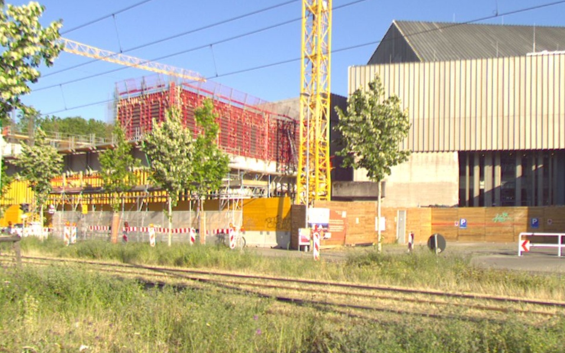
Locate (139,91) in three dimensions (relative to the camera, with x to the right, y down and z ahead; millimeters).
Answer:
(-11578, -6714, 48600)

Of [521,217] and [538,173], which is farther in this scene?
[538,173]

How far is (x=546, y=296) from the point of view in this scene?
39.6 ft

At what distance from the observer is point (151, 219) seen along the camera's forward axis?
3890cm

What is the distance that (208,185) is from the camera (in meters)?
36.7

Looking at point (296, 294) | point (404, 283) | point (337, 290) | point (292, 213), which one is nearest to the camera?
point (296, 294)

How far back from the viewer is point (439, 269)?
1584cm

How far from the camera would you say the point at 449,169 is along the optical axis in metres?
57.5

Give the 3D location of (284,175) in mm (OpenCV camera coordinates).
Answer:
(196, -46, 57649)

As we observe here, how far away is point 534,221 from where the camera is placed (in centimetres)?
4049

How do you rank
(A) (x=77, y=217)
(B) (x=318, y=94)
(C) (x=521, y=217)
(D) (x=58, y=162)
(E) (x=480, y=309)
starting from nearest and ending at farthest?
(E) (x=480, y=309), (D) (x=58, y=162), (C) (x=521, y=217), (A) (x=77, y=217), (B) (x=318, y=94)

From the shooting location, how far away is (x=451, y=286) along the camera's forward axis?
13.6 m

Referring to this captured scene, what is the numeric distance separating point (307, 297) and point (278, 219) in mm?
23171

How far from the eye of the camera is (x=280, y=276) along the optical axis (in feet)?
54.8

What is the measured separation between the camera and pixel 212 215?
128 ft

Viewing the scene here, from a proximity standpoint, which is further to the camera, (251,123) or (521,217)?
(251,123)

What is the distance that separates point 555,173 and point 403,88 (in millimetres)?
16666

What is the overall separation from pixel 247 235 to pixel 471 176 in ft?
121

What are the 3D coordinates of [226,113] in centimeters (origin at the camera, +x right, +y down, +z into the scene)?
(-497, -537, 5258)

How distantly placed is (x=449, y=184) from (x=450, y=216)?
48.0 ft

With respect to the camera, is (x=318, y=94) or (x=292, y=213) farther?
(x=318, y=94)

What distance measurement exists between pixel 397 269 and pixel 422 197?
43623mm

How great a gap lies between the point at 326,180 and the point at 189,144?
32.0 metres
